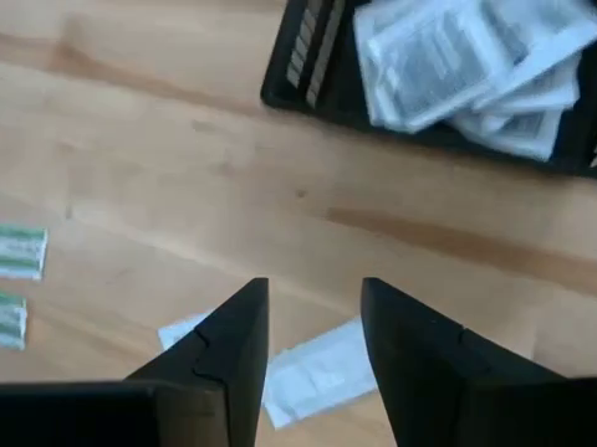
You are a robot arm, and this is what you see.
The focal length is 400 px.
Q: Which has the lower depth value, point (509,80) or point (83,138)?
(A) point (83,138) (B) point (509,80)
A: (B) point (509,80)
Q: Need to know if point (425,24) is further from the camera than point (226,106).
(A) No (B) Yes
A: (A) No
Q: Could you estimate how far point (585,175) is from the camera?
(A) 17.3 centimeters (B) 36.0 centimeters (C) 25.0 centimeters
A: (A) 17.3 centimeters
